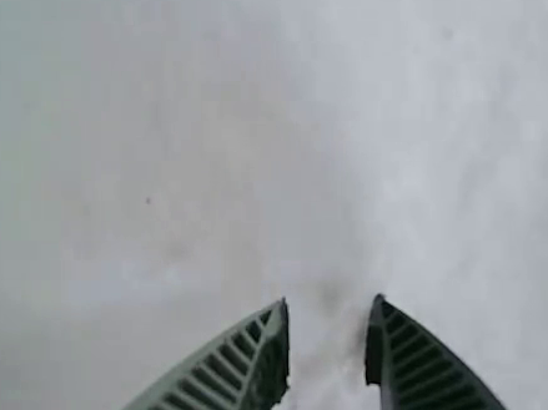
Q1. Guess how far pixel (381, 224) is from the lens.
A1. Approximately 12.1 centimetres.

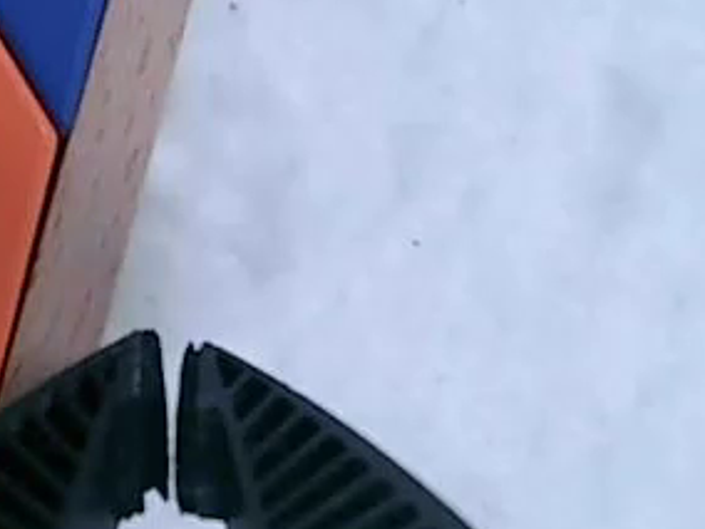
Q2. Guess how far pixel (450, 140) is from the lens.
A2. Approximately 14.7 centimetres.

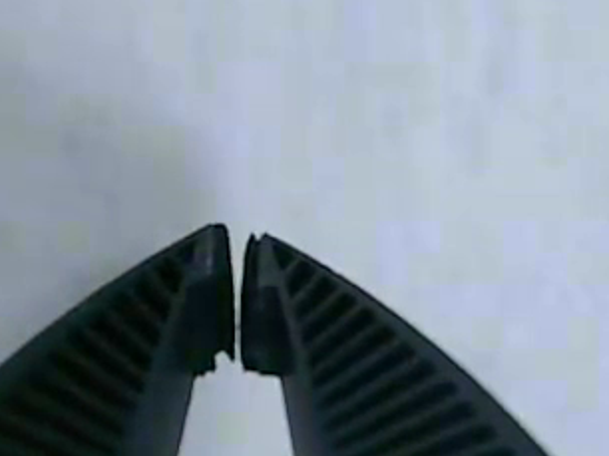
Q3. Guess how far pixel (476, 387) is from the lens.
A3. Approximately 10.1 centimetres.

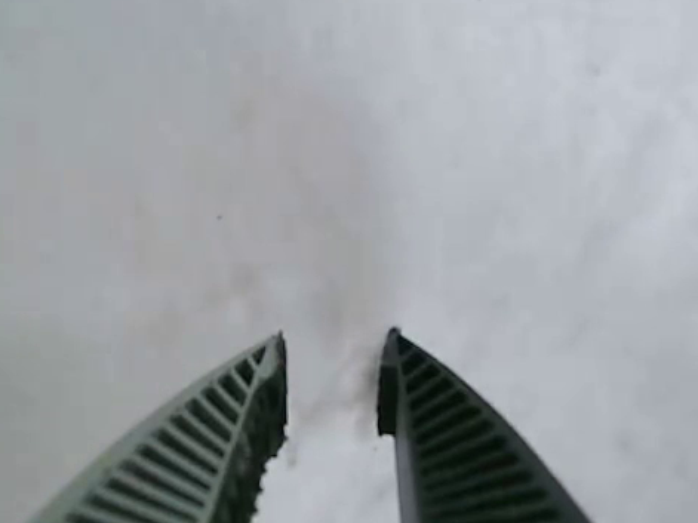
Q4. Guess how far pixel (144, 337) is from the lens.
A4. Approximately 12.9 centimetres.

